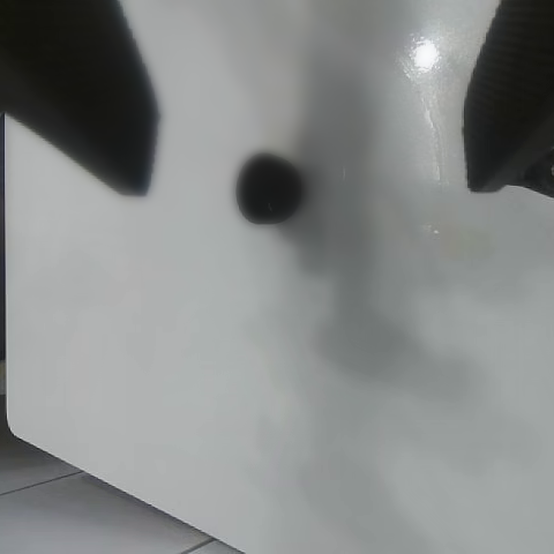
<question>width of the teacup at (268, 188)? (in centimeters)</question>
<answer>3.6 cm</answer>
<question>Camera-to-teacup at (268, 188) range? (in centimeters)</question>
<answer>38.5 cm</answer>
